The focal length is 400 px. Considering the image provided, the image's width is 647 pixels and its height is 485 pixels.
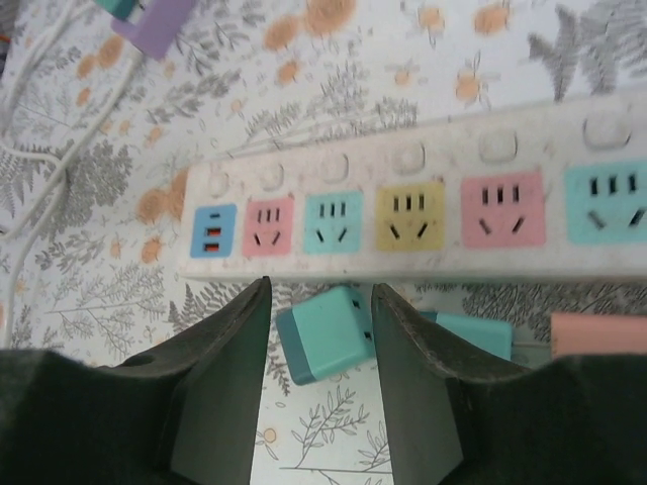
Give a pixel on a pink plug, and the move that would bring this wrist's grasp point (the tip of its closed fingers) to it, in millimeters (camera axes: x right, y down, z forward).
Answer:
[596,333], offset (107, 17, 4)

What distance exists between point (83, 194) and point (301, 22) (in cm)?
26.1

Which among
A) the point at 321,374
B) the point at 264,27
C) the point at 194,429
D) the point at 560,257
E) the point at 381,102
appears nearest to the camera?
the point at 194,429

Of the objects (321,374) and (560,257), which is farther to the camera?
(321,374)

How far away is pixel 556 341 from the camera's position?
0.522 feet

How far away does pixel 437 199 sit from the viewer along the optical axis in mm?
190

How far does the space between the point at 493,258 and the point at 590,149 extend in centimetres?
6.0

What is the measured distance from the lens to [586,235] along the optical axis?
159mm

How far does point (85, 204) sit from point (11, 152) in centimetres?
16.2

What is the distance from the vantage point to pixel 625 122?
0.16 metres

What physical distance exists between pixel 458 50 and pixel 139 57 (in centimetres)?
30.3

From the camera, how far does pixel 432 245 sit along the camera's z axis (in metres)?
0.19

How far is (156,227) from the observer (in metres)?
0.32

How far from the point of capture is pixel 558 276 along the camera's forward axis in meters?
0.16

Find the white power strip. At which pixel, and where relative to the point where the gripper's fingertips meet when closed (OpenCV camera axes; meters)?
[404,162], offset (0.042, -0.059, 0.052)

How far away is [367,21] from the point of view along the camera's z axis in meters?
0.27

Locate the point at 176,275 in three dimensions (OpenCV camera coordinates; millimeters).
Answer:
(-113, 26, 301)

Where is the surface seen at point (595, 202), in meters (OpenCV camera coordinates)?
(0.110, -0.016, 0.160)

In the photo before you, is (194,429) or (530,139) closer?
(194,429)

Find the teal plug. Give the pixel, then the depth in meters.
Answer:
(326, 344), 0.205 meters
